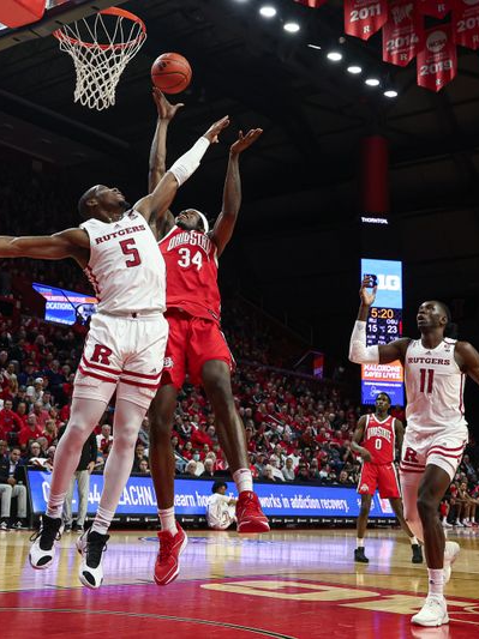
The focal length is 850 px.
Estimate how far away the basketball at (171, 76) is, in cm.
596.9
